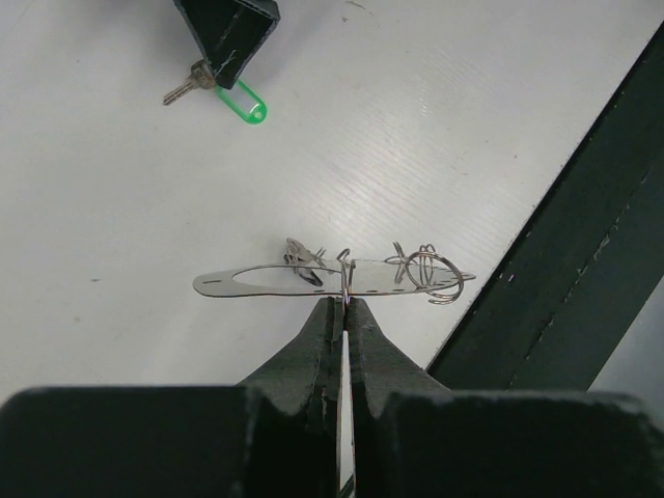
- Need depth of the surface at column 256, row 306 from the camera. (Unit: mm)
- That's 383 mm.
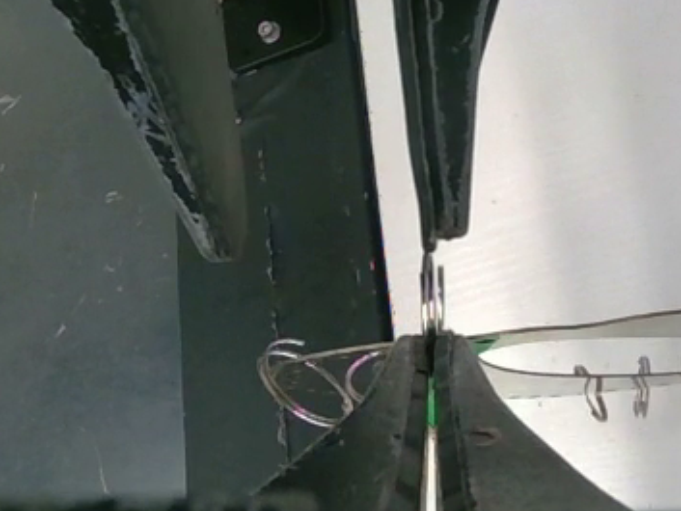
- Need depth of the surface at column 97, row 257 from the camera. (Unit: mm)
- That's 549 mm.
